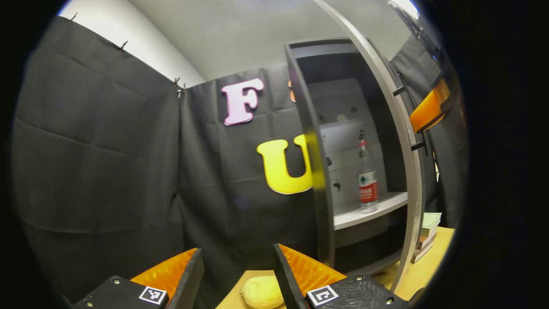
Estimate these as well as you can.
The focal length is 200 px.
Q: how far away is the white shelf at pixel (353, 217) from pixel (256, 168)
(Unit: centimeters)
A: 66.7 cm
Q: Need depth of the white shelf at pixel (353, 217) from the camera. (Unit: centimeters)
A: 54.0 cm
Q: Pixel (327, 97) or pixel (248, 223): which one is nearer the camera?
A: pixel (327, 97)
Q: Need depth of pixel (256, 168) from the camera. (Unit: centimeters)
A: 108.6 cm
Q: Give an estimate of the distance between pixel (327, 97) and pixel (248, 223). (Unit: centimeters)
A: 86.1 cm
